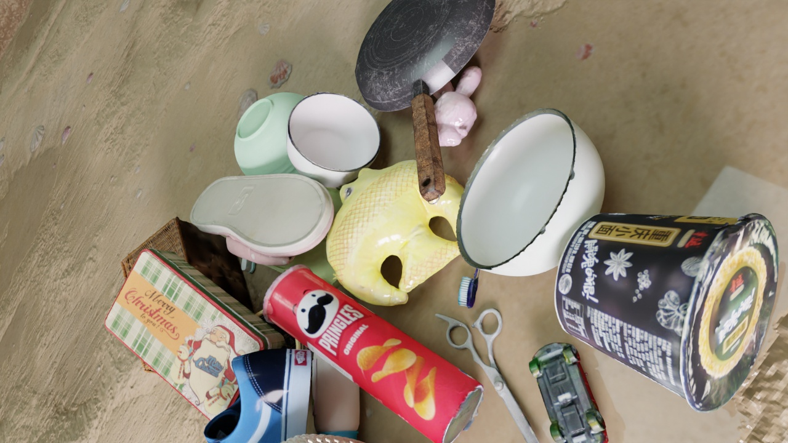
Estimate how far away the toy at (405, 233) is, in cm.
61.1
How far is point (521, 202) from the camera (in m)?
0.470
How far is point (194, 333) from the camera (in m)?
0.622
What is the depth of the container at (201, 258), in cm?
77.6
